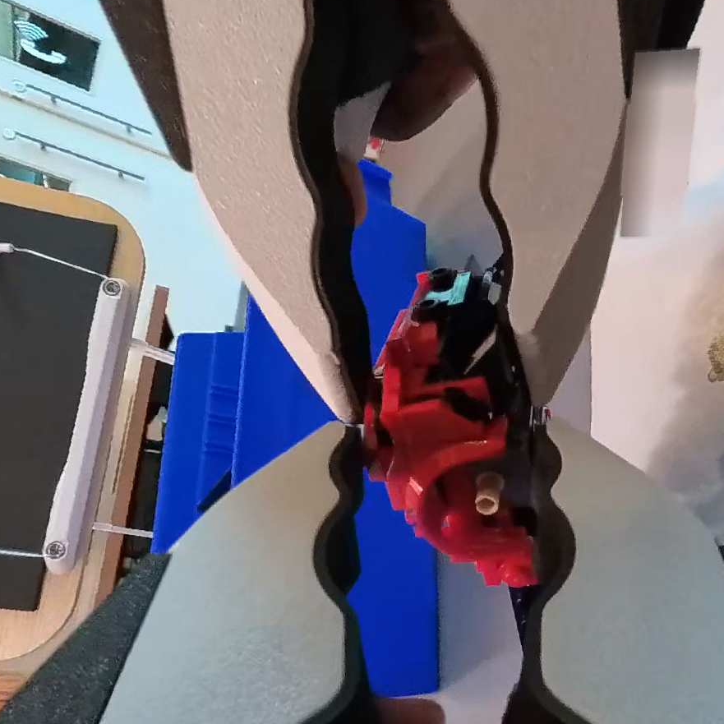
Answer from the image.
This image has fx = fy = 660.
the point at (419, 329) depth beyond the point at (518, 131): 0.020 metres
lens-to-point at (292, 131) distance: 0.125 metres
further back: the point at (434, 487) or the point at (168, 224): The point at (168, 224)
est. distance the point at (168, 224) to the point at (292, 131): 5.219 metres
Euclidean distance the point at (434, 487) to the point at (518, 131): 0.066 metres
